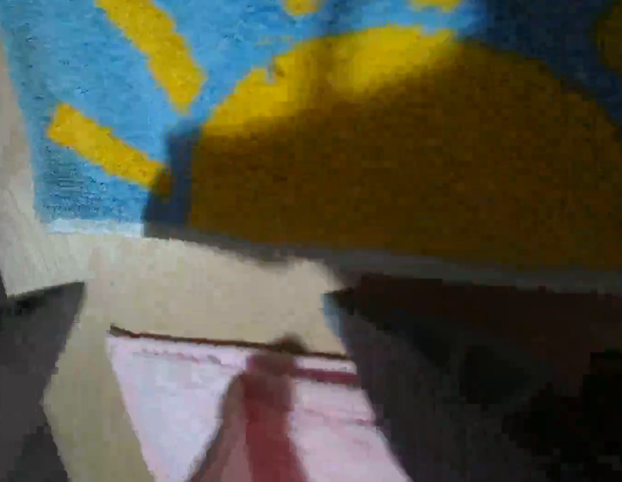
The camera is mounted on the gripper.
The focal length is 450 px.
How far from the camera would you say pixel (454, 201) is?
8.7 cm

Of the two, pixel (157, 412) and pixel (30, 357), which one is farther back?
Pixel (157, 412)

What is the distance between the camera and pixel (502, 169)?
8.1 cm

Given pixel (466, 247) and pixel (308, 391), return the one farther from the camera.
Pixel (308, 391)

distance camera pixel (164, 28)
10.4 cm

